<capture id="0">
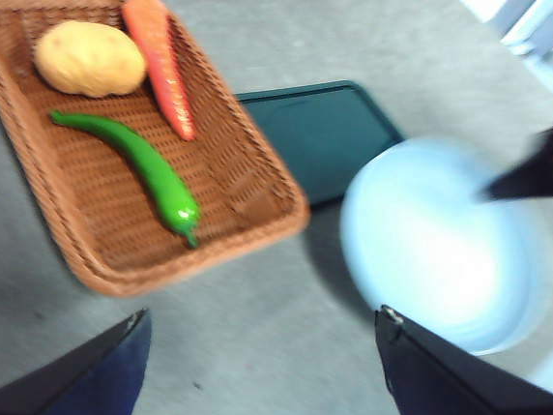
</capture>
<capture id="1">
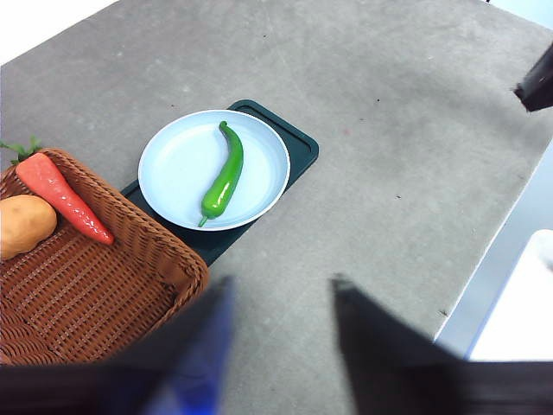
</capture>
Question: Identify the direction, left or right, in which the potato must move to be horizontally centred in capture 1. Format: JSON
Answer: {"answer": "right"}

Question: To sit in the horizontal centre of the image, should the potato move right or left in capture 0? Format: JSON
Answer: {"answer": "right"}

